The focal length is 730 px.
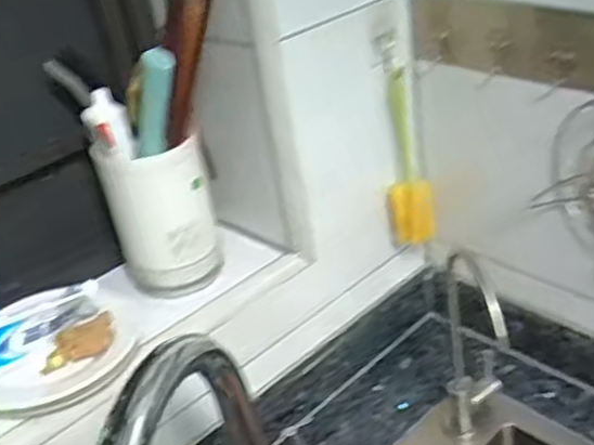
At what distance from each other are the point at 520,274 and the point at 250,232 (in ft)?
1.018

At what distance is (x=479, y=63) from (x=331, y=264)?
0.273 meters

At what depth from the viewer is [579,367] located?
0.786 meters

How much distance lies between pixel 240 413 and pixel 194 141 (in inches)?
10.81

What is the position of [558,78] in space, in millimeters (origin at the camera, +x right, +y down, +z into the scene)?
(254, -140, 691)

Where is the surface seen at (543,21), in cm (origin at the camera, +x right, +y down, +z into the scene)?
(23.8, -19.5, 68.9)

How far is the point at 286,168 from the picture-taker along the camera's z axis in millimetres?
719

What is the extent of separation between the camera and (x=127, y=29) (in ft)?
2.377

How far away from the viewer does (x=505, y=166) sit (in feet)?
2.510

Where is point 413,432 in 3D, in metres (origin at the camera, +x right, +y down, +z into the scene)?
(0.128, 0.231, 0.789)

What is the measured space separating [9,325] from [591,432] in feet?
1.883

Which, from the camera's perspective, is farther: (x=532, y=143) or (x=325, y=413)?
(x=325, y=413)

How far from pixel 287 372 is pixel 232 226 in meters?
0.173

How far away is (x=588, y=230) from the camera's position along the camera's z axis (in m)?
0.721

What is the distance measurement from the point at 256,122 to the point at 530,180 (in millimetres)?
289

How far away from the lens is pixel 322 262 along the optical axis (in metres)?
0.820

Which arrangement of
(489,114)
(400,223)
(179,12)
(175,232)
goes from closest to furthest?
(179,12) < (175,232) < (489,114) < (400,223)

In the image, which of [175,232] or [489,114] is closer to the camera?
[175,232]

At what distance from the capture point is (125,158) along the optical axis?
646mm

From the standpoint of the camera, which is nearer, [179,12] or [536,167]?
[179,12]

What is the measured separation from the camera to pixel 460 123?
2.582 ft

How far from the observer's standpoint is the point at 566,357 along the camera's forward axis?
2.611ft

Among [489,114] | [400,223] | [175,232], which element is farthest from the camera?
[400,223]
